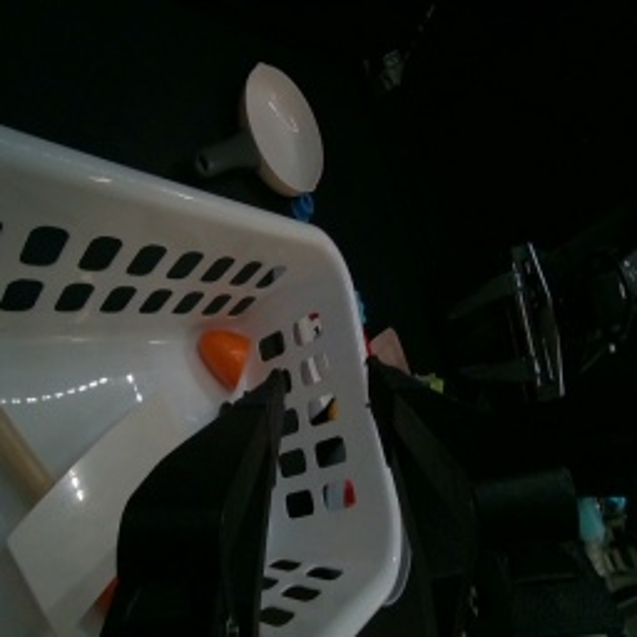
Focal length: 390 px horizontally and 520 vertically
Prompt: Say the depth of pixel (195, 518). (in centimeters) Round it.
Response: ~7 cm

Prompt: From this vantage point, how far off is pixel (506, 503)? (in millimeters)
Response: ~71 mm

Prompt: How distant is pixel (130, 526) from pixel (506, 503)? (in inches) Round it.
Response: ~3 in

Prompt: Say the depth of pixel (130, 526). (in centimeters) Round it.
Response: ~7 cm

